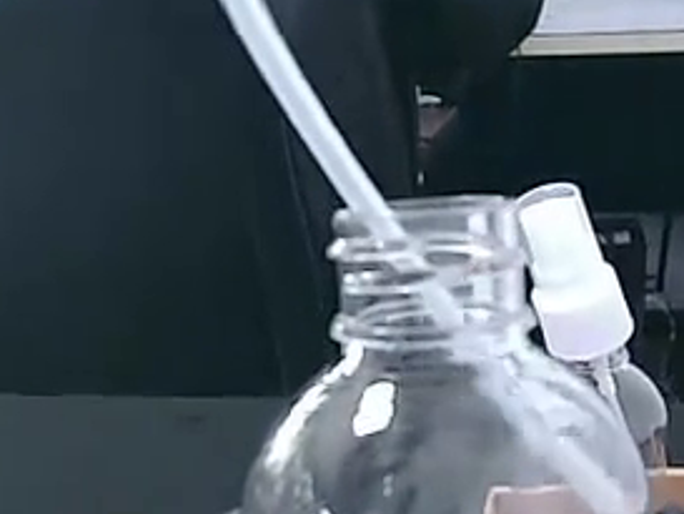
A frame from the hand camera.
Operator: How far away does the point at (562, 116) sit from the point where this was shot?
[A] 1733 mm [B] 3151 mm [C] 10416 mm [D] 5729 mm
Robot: A
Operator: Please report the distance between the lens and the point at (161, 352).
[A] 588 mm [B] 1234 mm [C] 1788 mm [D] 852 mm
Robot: D
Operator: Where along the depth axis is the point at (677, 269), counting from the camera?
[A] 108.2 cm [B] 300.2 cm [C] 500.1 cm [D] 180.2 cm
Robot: D
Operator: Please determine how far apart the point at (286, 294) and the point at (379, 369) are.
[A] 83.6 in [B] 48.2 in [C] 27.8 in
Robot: C
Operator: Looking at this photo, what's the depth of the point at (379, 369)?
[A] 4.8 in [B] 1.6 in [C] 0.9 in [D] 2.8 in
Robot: A
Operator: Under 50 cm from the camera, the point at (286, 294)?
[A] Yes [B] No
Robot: B
